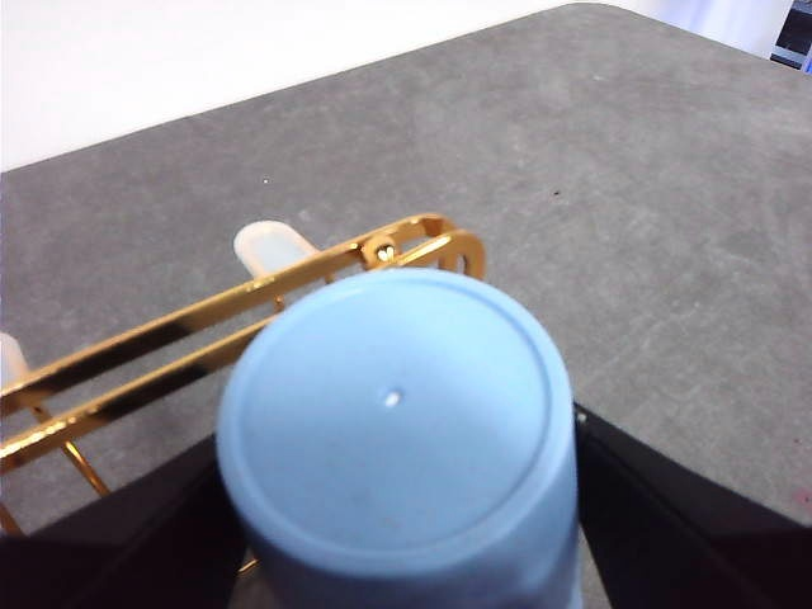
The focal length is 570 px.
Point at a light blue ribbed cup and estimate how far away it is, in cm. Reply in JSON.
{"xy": [396, 437], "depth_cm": 8.7}
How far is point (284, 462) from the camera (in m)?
0.086
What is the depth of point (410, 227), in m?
0.144
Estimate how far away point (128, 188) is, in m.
0.438
